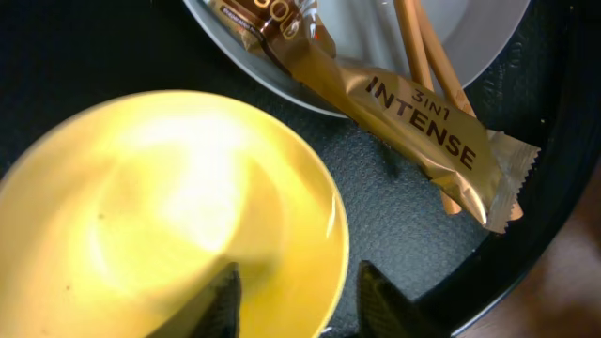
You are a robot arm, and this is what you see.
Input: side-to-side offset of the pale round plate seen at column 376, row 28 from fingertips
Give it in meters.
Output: right 0.039
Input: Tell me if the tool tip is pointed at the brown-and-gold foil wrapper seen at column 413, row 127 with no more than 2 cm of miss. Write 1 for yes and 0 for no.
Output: 0
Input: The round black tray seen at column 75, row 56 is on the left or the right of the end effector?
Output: left
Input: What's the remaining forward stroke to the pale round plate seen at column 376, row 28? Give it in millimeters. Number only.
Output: 102
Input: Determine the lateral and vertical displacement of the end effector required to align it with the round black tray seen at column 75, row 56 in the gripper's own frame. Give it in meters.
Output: left 0.096 and up 0.059
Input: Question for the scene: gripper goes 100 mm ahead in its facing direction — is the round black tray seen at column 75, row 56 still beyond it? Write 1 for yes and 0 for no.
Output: 0
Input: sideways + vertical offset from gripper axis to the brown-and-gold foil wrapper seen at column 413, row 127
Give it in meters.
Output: right 0.044 and up 0.035
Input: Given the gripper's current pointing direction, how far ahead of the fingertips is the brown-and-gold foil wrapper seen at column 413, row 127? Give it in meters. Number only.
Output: 0.042
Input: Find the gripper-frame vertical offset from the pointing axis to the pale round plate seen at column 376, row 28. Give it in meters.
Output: up 0.069
